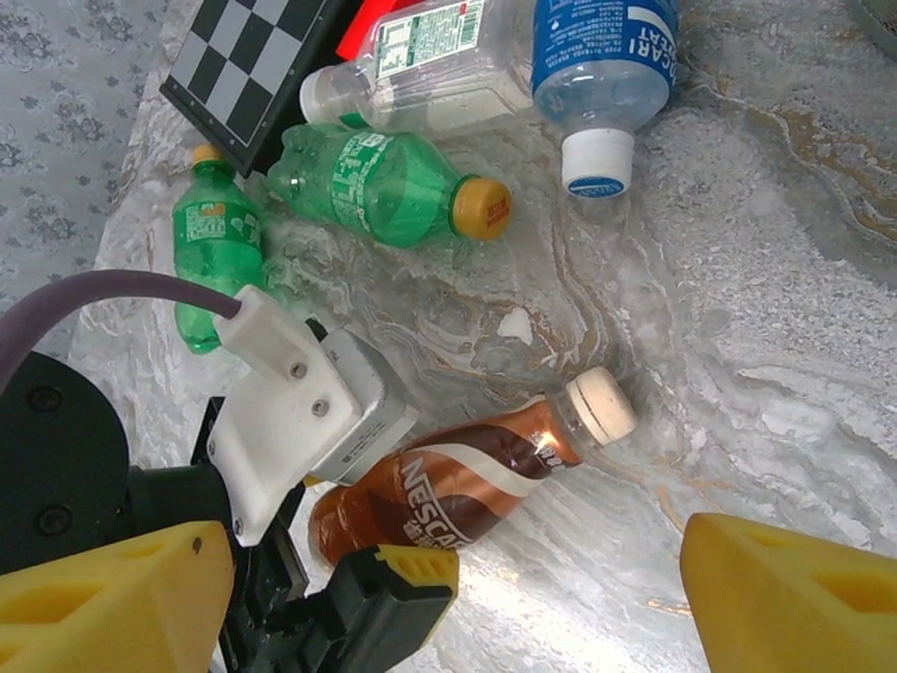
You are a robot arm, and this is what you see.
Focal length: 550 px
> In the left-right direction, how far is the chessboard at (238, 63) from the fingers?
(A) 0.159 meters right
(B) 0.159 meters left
(B)
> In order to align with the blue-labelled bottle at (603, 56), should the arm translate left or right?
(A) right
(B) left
(A)
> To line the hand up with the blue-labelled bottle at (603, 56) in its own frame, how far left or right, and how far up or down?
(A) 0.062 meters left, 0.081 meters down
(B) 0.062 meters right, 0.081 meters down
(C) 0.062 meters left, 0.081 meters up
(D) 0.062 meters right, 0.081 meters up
(D)
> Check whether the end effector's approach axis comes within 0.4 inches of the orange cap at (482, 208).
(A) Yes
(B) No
(B)
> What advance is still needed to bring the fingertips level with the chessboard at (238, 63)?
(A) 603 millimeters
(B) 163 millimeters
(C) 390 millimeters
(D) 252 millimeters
(C)
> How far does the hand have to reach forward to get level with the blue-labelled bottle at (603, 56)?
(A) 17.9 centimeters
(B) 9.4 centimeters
(A)
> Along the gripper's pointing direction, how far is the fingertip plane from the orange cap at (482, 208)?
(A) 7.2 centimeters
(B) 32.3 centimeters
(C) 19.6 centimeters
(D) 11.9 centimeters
(C)
